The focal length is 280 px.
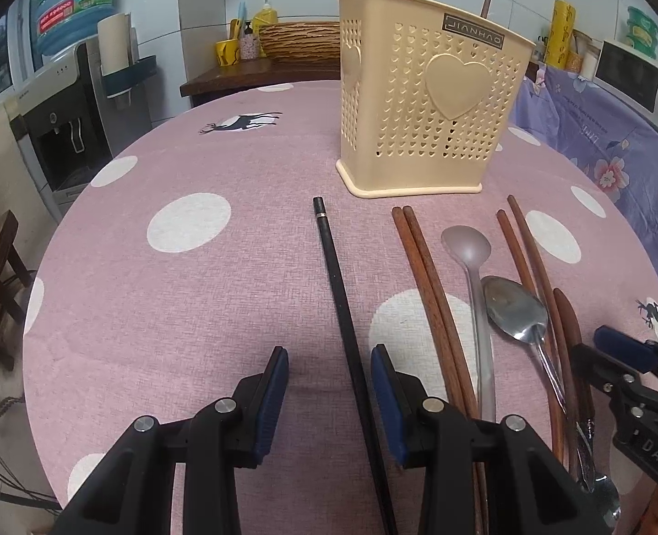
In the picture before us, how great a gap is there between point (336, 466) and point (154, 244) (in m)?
0.182

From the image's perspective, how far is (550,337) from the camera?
131mm

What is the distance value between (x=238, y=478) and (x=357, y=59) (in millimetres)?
231

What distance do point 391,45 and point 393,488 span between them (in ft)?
0.732

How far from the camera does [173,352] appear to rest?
0.125m

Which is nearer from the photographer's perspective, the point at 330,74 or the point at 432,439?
the point at 432,439

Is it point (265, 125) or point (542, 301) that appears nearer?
point (542, 301)

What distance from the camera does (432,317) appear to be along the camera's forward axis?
140 millimetres

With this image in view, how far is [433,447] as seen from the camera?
0.058 metres

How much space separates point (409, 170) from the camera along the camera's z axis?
20.2 cm

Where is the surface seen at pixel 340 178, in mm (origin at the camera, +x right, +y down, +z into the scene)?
(10, -75, 230)

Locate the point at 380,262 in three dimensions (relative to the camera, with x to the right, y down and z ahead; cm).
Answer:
(3.1, -0.3, 16.9)

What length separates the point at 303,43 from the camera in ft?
1.876

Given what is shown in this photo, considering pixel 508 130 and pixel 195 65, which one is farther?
pixel 195 65

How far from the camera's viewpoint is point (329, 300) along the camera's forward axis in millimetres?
150

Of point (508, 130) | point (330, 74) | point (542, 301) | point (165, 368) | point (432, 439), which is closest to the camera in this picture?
point (432, 439)

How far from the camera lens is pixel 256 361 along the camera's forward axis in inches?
4.96

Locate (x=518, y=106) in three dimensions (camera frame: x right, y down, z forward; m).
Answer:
(0.539, -0.471, 0.571)

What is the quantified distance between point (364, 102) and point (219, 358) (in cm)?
17.1

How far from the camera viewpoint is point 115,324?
132mm

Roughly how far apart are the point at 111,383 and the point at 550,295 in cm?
27.5

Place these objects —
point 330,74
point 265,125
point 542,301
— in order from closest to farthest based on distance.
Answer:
point 542,301 < point 265,125 < point 330,74
